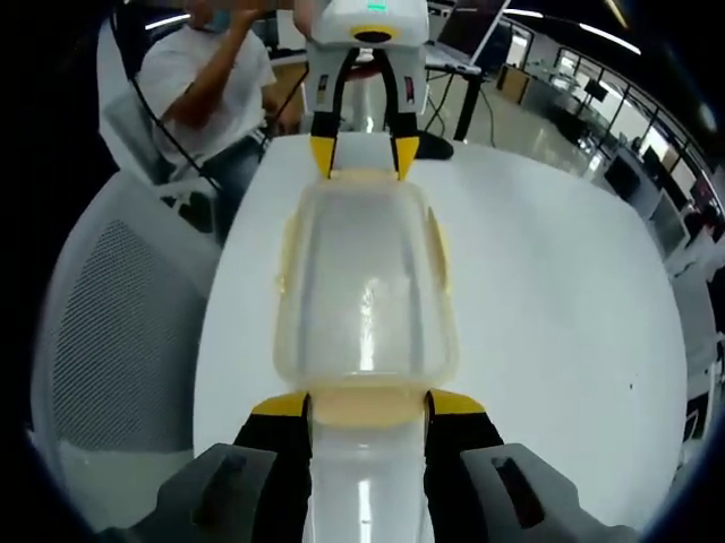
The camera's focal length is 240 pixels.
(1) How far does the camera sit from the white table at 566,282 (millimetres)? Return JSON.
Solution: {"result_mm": 252}
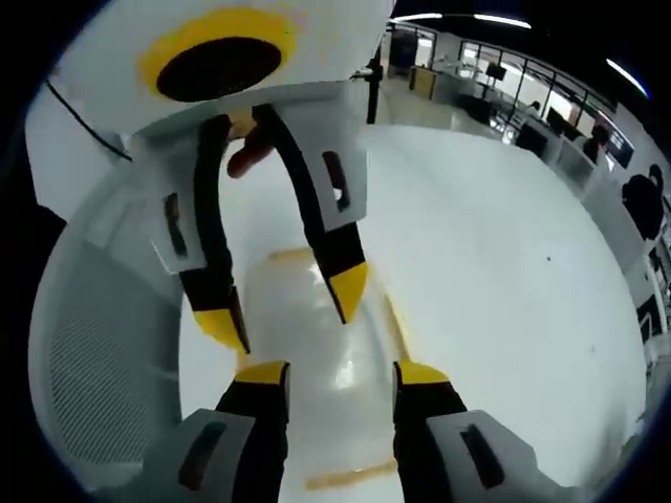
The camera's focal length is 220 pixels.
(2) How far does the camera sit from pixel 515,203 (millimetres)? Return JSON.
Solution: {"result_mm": 368}
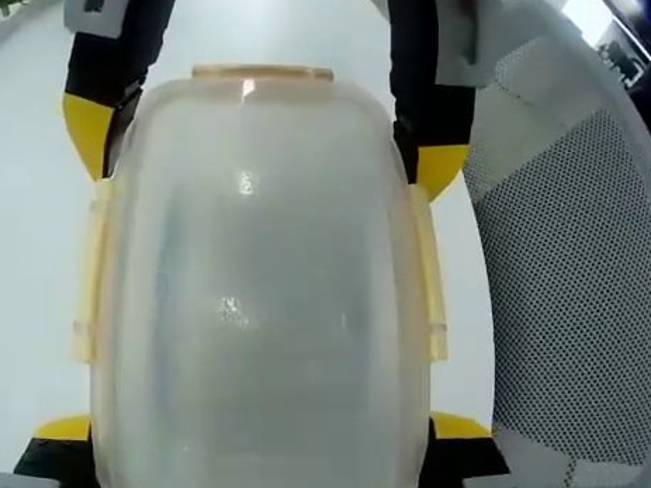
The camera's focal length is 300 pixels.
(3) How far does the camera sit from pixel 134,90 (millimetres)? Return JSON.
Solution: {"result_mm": 78}
